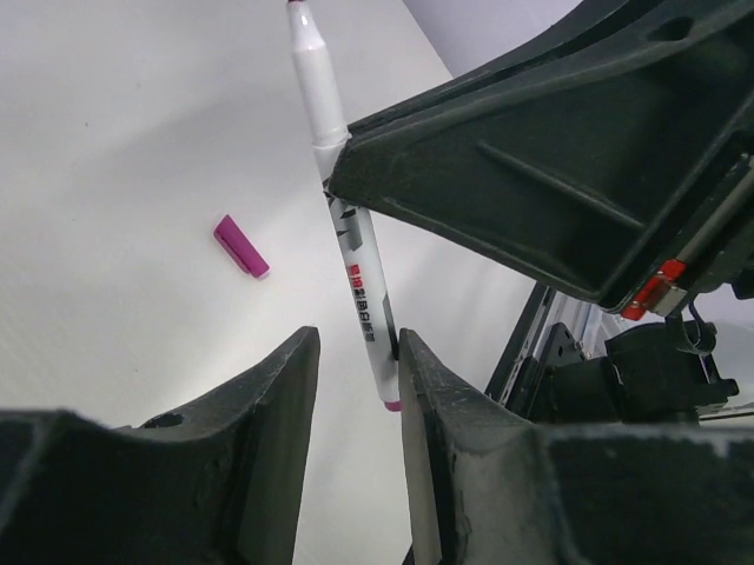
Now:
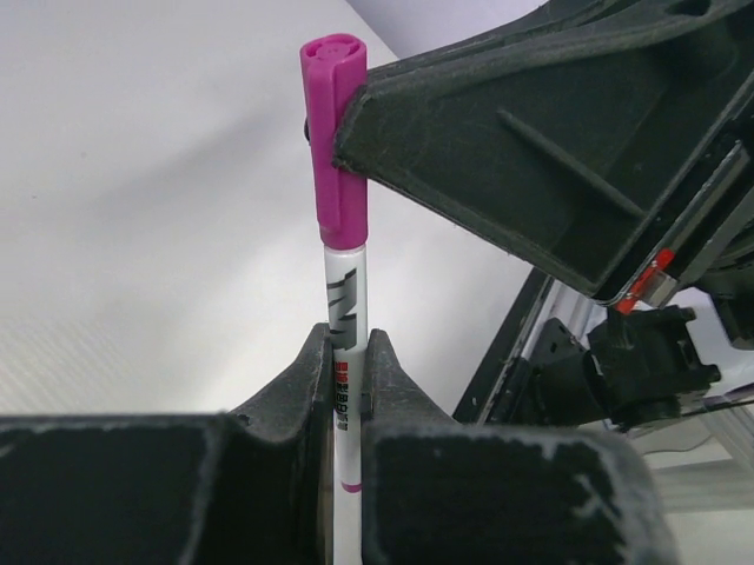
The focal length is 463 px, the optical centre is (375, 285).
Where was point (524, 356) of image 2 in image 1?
[535, 356]
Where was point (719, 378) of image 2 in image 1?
[737, 392]
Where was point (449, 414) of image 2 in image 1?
on the gripper
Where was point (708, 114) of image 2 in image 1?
moved
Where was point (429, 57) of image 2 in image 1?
moved
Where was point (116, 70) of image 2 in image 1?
[170, 0]
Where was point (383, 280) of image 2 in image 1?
[419, 266]
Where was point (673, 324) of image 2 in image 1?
[699, 336]
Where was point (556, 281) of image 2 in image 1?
[556, 289]
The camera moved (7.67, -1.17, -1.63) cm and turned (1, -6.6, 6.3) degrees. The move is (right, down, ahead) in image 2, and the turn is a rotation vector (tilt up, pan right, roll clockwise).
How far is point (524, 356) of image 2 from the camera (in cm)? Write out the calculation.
In image 1: (535, 356)
Lens distortion: small
Without the rotation = (535, 356) rotated by (-1, 6.6, -6.3) degrees = (606, 346)
Parallax in x = 606 − 524 = 82 px
Pixels from centre = 606 − 375 = 231 px
Depth = (focal length × move right − pixels from centre × move ahead) / parallax = (463 × 7.67 − 231 × (-1.63)) / 82 = (3551.21 − (-376.53)) / 82 = 3927.74 / 82 = 47.9 cm
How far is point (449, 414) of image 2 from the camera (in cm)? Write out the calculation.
In image 1: it moves with the camera, so can't triangulate
Depth by eye ≈ 8.2 cm
